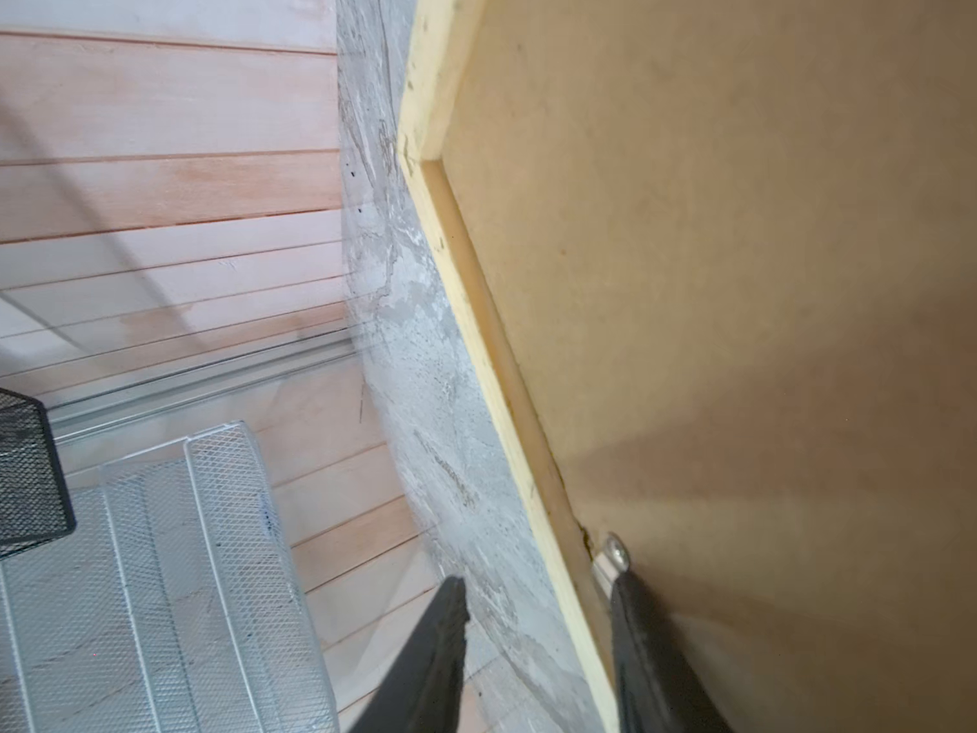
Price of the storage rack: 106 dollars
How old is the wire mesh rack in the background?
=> The photo doesn't show how old the mesh rack is, so I can't tell.
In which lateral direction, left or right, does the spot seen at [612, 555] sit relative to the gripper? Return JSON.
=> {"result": "right"}
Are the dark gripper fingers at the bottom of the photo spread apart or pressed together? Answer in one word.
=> Apart
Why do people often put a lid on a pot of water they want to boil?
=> A lid traps heat, so the water boils sooner.
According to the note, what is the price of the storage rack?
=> The storage rack is priced at 106 dollars.
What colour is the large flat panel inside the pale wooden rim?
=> Brown
